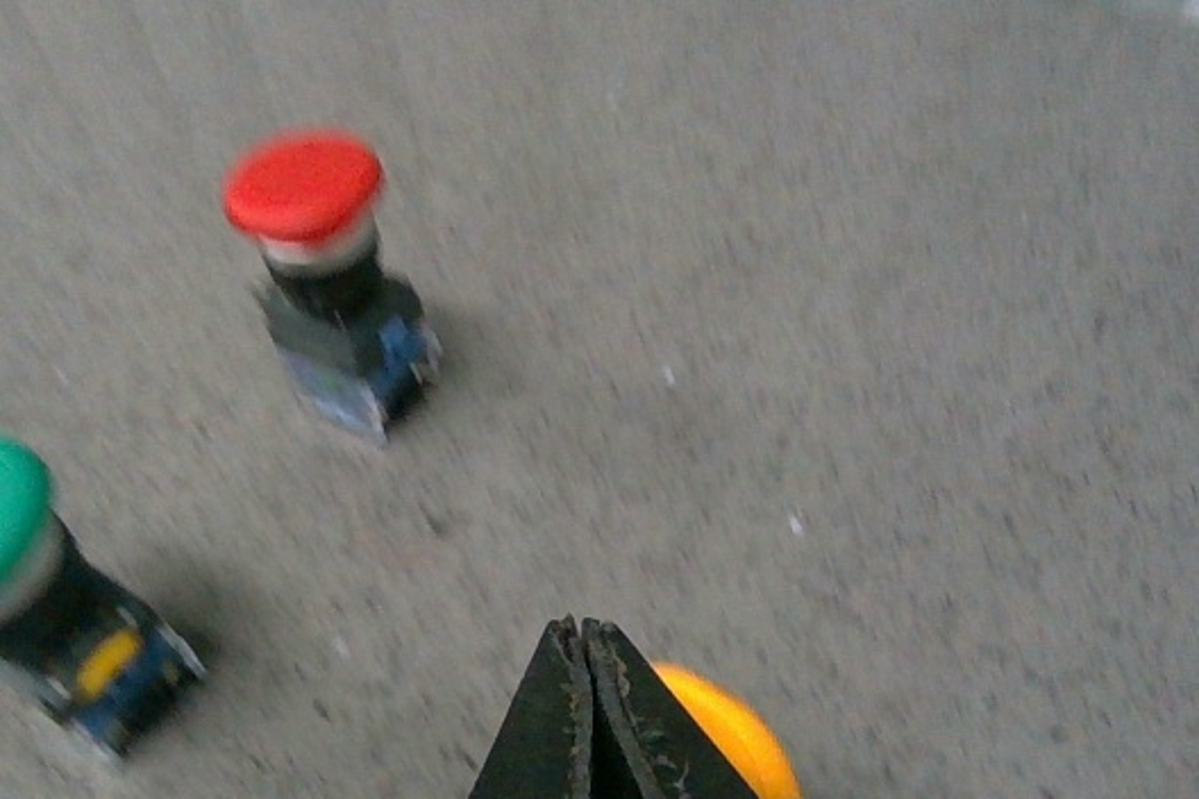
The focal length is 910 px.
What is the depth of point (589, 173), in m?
0.327
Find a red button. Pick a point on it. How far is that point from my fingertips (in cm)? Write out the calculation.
Where the fingertips would meet: at (546, 649), depth ≈ 10.0 cm
Red button: at (305, 184), depth ≈ 20.7 cm
Ahead = object depth - fingertip depth = 20.7 - 10.0 = 10.7 cm
Right of the fingertips ≈ -4.7 cm
Down from the fingertips ≈ -8.3 cm
Straight-line distance = sqrt(ahead^2 + right^2 + down^2) = sqrt(10.7^2 + (-4.7)^2 + (-8.3)^2) = 14.3 cm
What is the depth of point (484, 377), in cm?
27.1
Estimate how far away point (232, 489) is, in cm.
25.3
